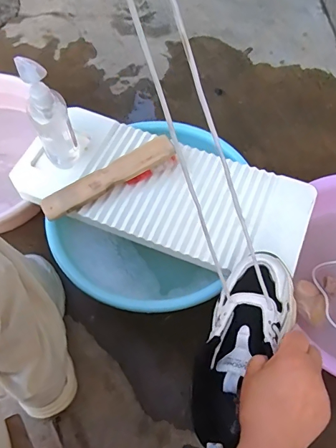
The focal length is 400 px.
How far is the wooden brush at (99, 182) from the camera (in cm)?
60.4
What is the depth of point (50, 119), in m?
0.550
